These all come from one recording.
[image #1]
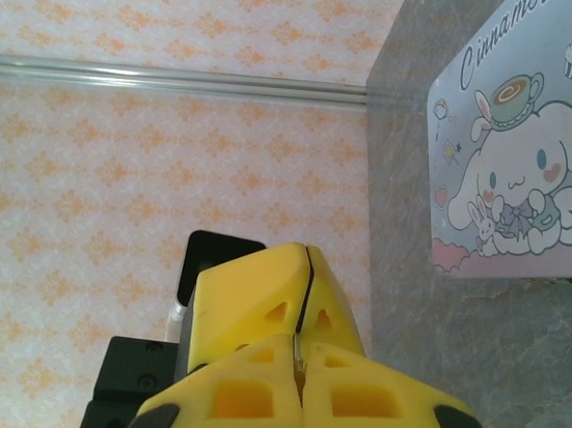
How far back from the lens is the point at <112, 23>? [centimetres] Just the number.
66.9
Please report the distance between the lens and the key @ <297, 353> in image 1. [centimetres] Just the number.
8.3
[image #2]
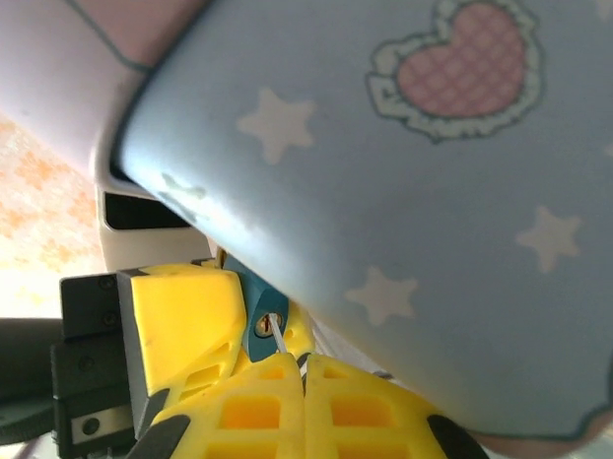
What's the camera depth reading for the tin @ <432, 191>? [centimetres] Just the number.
5.4
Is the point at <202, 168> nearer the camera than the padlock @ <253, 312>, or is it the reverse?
point at <202, 168>
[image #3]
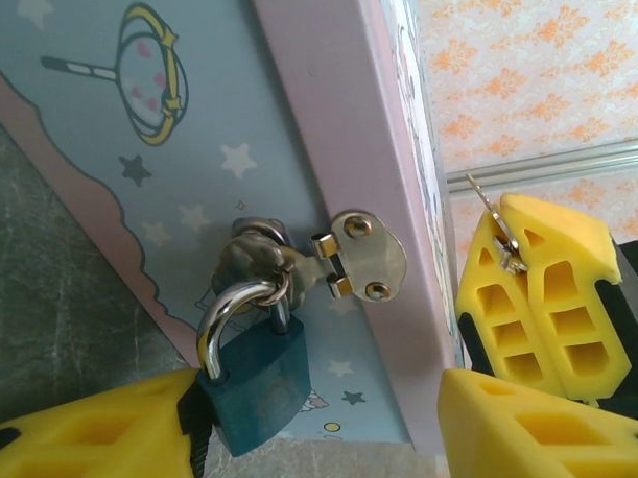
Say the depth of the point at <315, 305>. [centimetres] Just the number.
9.0
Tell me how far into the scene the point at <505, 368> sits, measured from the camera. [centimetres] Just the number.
13.6
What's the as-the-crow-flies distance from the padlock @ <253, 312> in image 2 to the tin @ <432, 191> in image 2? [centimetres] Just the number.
7.0
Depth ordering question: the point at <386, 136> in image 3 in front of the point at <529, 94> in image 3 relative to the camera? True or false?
true
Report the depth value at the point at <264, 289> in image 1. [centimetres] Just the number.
10.4
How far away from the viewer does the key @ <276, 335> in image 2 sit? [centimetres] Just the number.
12.0
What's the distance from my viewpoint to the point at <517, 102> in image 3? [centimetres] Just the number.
60.2
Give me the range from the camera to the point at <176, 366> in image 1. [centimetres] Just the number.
14.7
